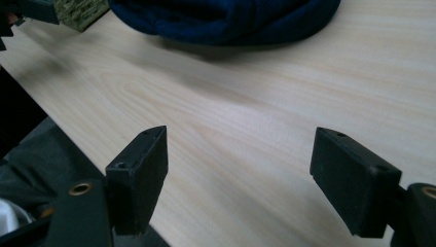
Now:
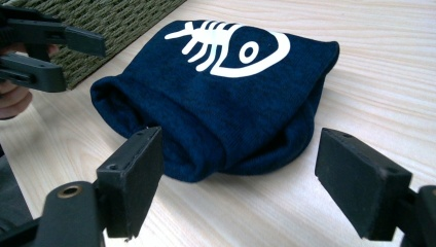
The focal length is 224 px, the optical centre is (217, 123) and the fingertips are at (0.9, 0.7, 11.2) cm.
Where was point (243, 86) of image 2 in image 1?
out of view
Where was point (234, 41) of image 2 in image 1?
out of view
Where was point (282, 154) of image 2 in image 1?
[309, 8]
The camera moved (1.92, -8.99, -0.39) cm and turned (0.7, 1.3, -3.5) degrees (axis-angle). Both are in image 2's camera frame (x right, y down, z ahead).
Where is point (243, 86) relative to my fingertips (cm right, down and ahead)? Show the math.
In image 1: out of view, so can't triangulate
Depth ≈ 19.0 cm
Right of the camera = (x - centre x) × depth / focal length = (243 - 217) × 19.0 / 224 = 2.2 cm
Down from the camera = (y - centre y) × depth / focal length = (86 - 123) × 19.0 / 224 = -3.1 cm
Offset = (right, down, depth) - fingertips = (2.2, -3.1, 19.0) - (0.9, 0.7, 11.2) = (1.3, -3.8, 7.8) cm
Between the fingers? no
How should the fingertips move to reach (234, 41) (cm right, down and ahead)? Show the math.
In image 1: out of view, so can't triangulate
Depth ≈ 21.1 cm
Right of the camera = (x - centre x) × depth / focal length = (234 - 217) × 21.1 / 224 = 1.6 cm
Down from the camera = (y - centre y) × depth / focal length = (41 - 123) × 21.1 / 224 = -7.7 cm
Offset = (right, down, depth) - fingertips = (1.6, -7.7, 21.1) - (0.9, 0.7, 11.2) = (0.7, -8.4, 9.9) cm
Between the fingers? no
